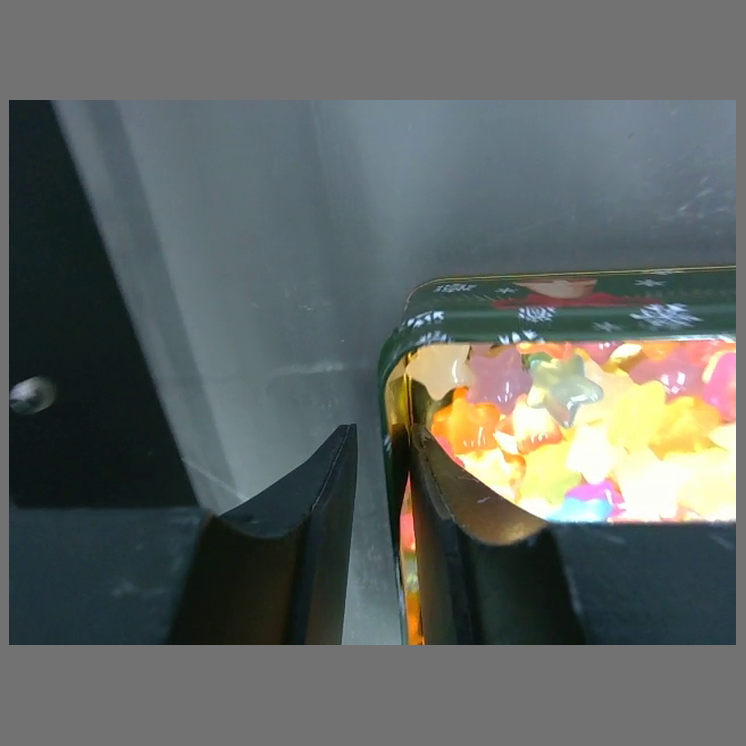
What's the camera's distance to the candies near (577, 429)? The candies near (577, 429) sits 128 mm from the camera.
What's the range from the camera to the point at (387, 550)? The distance from the camera to the point at (387, 550) is 183 mm.
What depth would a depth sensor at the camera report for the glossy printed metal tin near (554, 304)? The z-distance from the camera to the glossy printed metal tin near (554, 304) is 95 mm.
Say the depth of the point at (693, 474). The point at (693, 474) has a depth from the camera of 130 mm.
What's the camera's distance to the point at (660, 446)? From the viewpoint of this photo, the point at (660, 446) is 127 mm away.
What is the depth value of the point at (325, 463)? The camera sees the point at (325, 463) at a depth of 101 mm.
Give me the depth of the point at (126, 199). The camera sees the point at (126, 199) at a depth of 139 mm.
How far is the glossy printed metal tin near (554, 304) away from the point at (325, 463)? Measured in 3D, the distance from the glossy printed metal tin near (554, 304) to the point at (325, 463) is 62 mm.
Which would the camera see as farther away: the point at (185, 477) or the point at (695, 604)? Given the point at (185, 477) and the point at (695, 604), the farther one from the lens is the point at (185, 477).
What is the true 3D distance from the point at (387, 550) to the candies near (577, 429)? The 3D distance between the point at (387, 550) and the candies near (577, 429) comes to 95 mm.
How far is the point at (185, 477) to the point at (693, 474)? Straight-line distance, the point at (185, 477) to the point at (693, 474): 159 mm.
